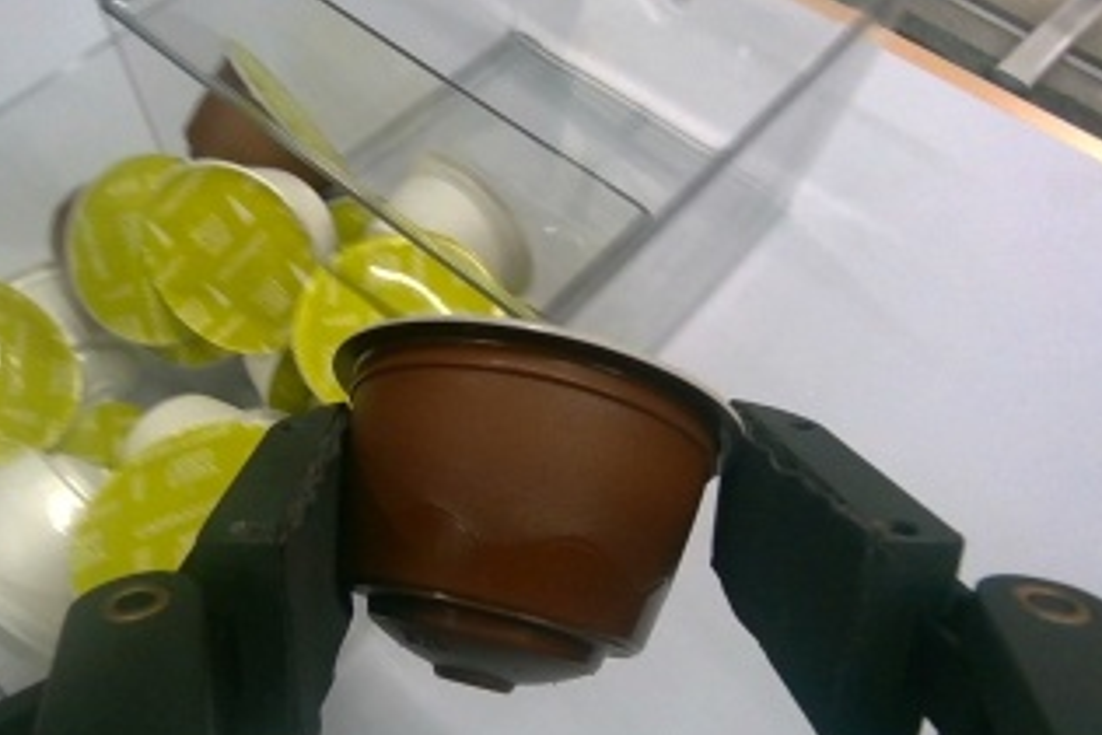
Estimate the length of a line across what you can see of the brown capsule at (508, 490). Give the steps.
Physical size ≈ 4.0 cm
Endpoints: (461, 682), (548, 335)
Size in pixels = √((548 - 461)² + (682 - 335)²) = 358 px
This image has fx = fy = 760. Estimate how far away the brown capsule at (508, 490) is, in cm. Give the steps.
Depth = focal length × physical size / size in pixels = 760 × 4.0 / 358 = 8.5 cm
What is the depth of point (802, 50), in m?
0.362
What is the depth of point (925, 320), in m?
0.299
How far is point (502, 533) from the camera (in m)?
0.077
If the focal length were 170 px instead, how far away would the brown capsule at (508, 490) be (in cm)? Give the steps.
Depth = focal length × physical size / size in pixels = 170 × 4.0 / 358 = 1.9 cm
